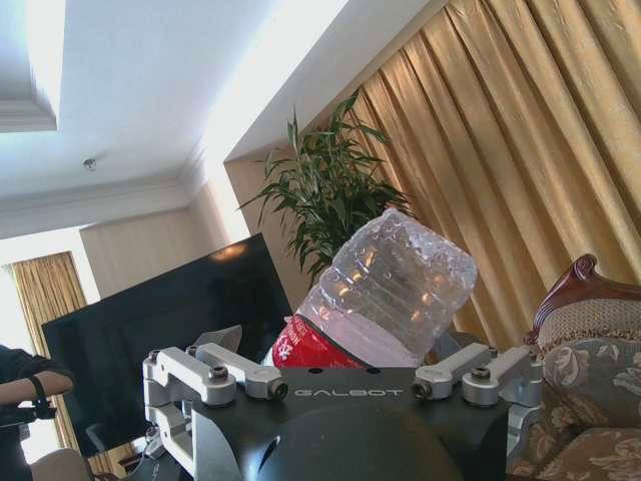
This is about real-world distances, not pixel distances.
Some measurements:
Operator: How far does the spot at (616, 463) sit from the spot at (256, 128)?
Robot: 233.5 cm.
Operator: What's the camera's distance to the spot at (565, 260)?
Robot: 202.1 cm.
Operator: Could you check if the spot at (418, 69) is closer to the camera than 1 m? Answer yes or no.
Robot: No.
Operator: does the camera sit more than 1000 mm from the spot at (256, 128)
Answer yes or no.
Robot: Yes.
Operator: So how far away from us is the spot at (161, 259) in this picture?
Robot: 330.0 cm.
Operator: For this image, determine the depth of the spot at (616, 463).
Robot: 108.9 cm.
